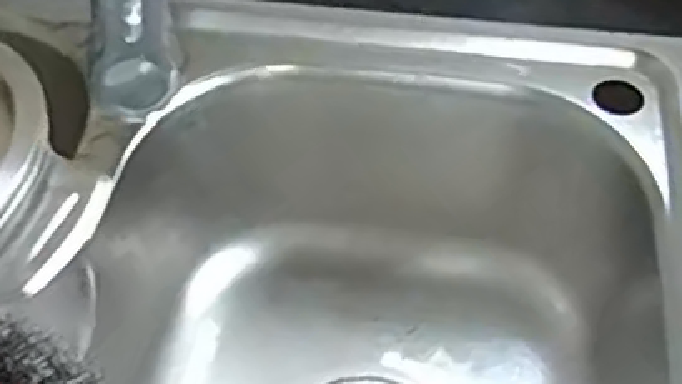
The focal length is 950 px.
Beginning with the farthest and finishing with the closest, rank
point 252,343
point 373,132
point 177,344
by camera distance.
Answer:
point 373,132 > point 252,343 > point 177,344

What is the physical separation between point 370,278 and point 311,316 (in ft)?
0.165

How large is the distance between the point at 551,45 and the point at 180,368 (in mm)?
313

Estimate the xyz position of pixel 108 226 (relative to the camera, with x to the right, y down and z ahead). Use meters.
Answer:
(-0.137, 0.021, 0.567)

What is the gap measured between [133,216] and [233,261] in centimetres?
9.7

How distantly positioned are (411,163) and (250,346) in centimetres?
20.4

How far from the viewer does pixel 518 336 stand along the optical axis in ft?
2.090

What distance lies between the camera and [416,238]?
2.239 feet

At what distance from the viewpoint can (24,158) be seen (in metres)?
0.345

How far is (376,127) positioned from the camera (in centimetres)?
78.3

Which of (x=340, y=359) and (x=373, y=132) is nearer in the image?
(x=340, y=359)

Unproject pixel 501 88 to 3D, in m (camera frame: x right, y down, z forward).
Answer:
(0.100, -0.064, 0.591)

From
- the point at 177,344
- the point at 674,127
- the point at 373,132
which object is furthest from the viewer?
the point at 373,132

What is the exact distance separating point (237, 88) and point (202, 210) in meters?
0.102

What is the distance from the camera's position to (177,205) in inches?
24.76

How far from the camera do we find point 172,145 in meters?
0.584

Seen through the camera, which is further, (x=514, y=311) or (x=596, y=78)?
(x=514, y=311)

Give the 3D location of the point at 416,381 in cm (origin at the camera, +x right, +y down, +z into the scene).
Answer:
(5.2, 13.1, 64.9)

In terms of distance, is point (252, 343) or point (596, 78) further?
point (252, 343)

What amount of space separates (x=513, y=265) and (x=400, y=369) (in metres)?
0.107

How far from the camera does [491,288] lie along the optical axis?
653mm

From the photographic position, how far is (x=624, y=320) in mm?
599

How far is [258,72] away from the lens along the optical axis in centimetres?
59.3
